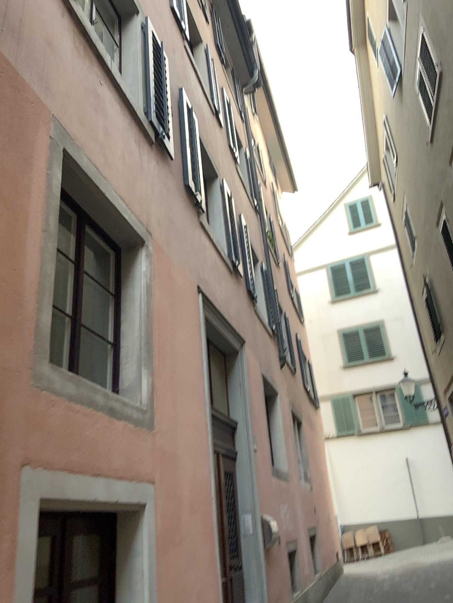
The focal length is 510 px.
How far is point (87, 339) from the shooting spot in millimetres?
3576

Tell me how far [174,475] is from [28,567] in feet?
5.29

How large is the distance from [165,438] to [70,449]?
1192 millimetres

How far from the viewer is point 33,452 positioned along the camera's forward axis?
204cm

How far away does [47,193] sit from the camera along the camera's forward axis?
8.23 feet

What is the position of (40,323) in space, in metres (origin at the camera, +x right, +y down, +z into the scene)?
(-0.83, 0.10, 2.24)

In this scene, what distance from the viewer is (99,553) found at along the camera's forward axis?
8.85 ft

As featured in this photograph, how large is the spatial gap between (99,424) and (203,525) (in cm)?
167

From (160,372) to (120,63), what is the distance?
281cm

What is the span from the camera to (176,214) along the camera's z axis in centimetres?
470

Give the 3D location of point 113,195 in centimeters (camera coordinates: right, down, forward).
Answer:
(-73, -67, 325)

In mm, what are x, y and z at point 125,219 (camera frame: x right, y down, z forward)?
(-701, -554, 3469)

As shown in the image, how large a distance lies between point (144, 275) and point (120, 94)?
1416 millimetres

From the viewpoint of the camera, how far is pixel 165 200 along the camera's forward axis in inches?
175

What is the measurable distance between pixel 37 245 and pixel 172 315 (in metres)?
1.76

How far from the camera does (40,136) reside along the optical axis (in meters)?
2.54

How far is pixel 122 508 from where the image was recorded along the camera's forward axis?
107 inches

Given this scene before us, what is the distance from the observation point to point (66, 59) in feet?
9.83
